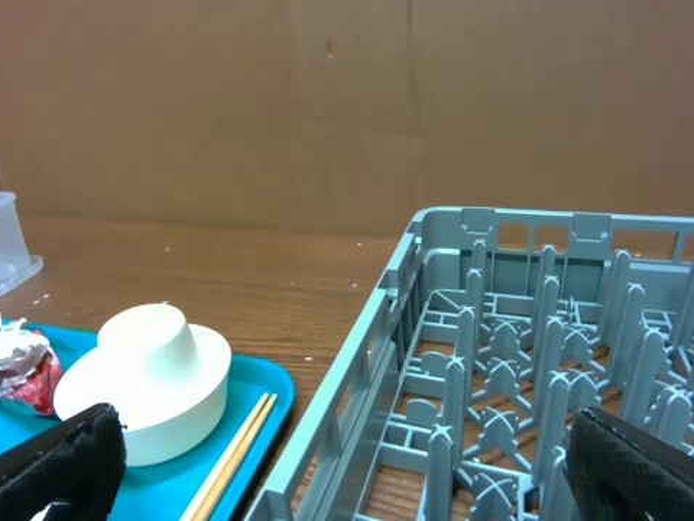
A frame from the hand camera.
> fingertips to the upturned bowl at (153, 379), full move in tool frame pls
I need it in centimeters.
The TCP reaches the upturned bowl at (153, 379) after a tool-frame translation of 12.8 centimeters left, 13.1 centimeters down and 17.6 centimeters forward.
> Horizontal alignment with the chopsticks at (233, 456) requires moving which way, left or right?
To bring the tool in line with the chopsticks at (233, 456), nudge it left.
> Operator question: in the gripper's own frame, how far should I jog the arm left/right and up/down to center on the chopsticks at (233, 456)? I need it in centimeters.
The sideways and vertical offset from the gripper's axis to the chopsticks at (233, 456) is 7.5 centimeters left and 17.9 centimeters down.
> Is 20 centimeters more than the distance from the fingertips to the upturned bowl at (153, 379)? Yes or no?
no
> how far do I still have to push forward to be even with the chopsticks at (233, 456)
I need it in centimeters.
The approach depth from the fingertips to the chopsticks at (233, 456) is about 15.7 centimeters.
